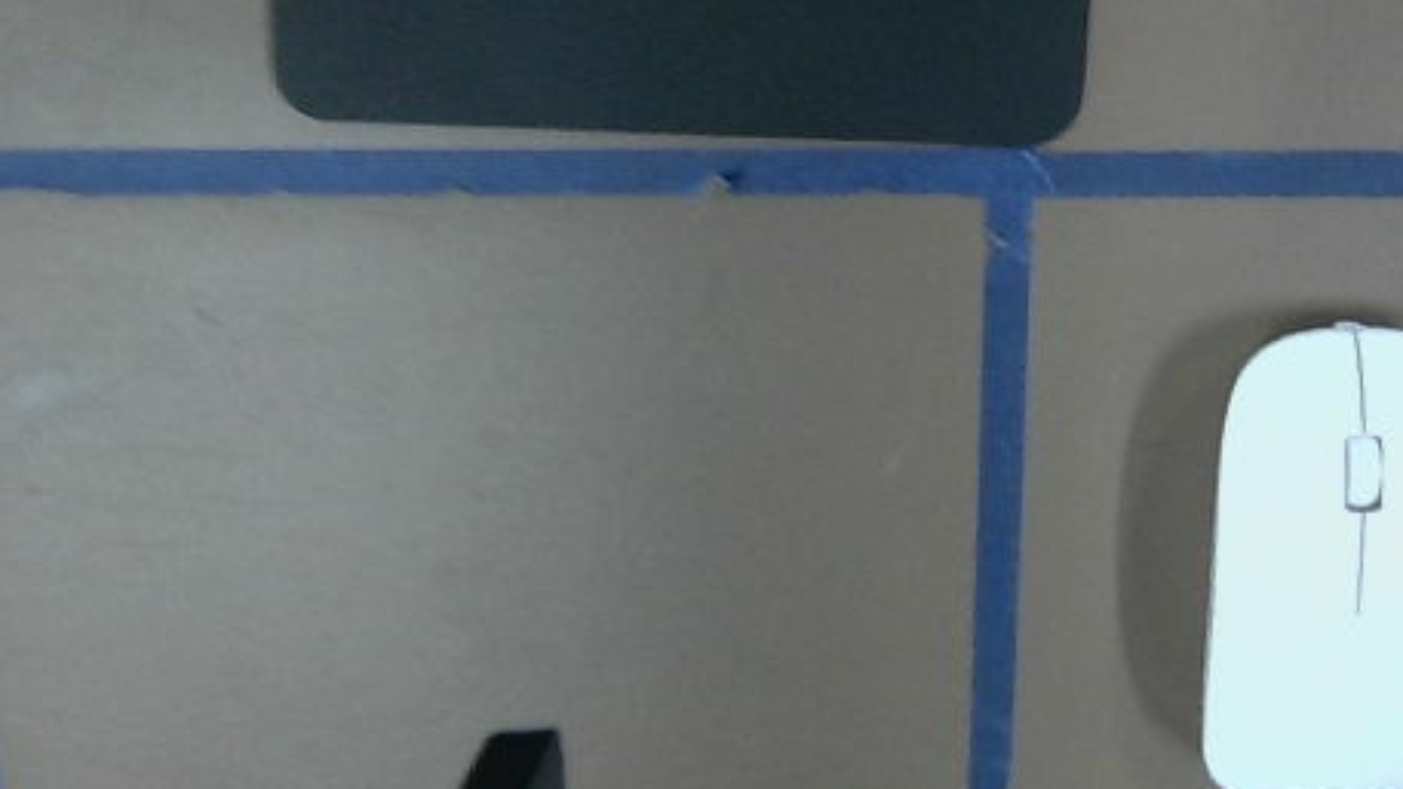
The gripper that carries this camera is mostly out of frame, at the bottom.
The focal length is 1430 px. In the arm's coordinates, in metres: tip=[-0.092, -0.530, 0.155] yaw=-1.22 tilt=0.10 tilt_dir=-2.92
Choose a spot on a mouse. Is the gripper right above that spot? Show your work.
Mouse: pixel (1358, 566)
Where the gripper would land: (949, 365)
Error right in the picture ≈ 0.084 m
Error up in the picture ≈ -0.039 m
Picture right, in the arm's axes = (cos(yaw), sin(yaw)) = (cos(-1.22), sin(-1.22)) = (0.344, -0.939)
Picture up, in the arm's axes = (-sin(yaw), cos(yaw)) = (0.939, 0.344)
Move = error right × picture right + error up × picture up = 0.084 × (0.344, -0.939) + (-0.039) × (0.939, 0.344) = (-0.008, -0.092) m
Goal = tip + move = (-0.092, -0.530) + (-0.008, -0.092) = (-0.100, -0.622) m
Length of the move = √((-0.008)² + (-0.092)²) = 0.092 m
Lined up (within 0.02 m)? 0.092 ≥ 0.02, so no
